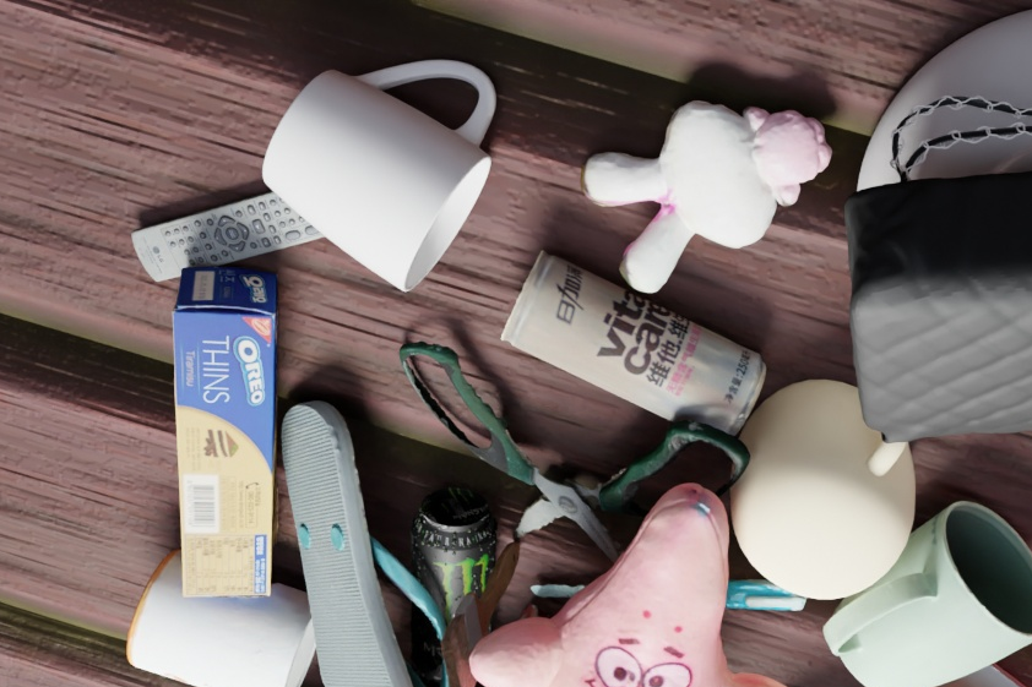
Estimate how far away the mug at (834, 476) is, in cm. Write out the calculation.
Edge pixels: (822, 379), (822, 599)
Real span ≈ 11.7 cm
Span in the image = 599 - 379 = 220 px
Focal length ≈ 1120 px
Depth = focal length × real span / span in the image = 1120 × 11.7 / 220 = 59.6 cm
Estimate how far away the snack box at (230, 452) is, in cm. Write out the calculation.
Edge pixels: (224, 267), (224, 597)
Real span ≈ 19.8 cm
Span in the image = 597 - 267 = 330 px
Depth = focal length × real span / span in the image = 1120 × 19.8 / 330 = 67.2 cm
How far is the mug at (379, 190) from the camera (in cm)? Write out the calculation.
Edge pixels: (472, 65), (340, 250)
Real span ≈ 11.4 cm
Span in the image = √((472 - 340)² + (250 - 65)²) = 227 px
Depth = focal length × real span / span in the image = 1120 × 11.4 / 227 = 56.2 cm
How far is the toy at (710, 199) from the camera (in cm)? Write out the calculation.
Edge pixels: (621, 259), (832, 153)
Real span ≈ 11.7 cm
Span in the image = √((832 - 621)² + (259 - 153)²) = 236 px
Depth = focal length × real span / span in the image = 1120 × 11.7 / 236 = 55.5 cm
